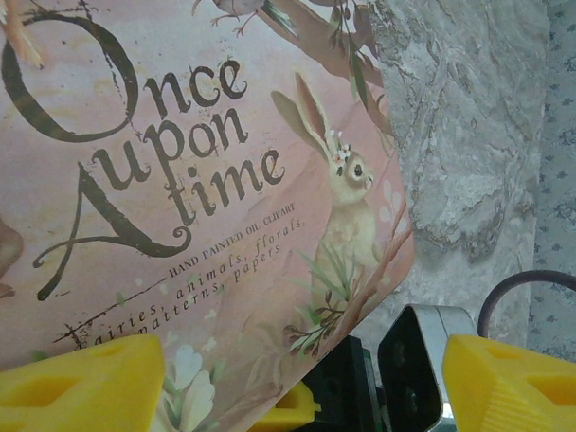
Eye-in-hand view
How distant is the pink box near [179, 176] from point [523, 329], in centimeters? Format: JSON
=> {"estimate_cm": 60.7}
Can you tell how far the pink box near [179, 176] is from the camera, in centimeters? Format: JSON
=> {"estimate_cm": 9.6}
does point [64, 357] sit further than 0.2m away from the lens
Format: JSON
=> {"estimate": false}
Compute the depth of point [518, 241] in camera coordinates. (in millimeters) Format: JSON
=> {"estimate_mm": 500}
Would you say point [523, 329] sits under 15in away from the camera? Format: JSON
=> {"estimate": false}
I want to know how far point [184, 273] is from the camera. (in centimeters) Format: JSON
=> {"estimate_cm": 9.9}
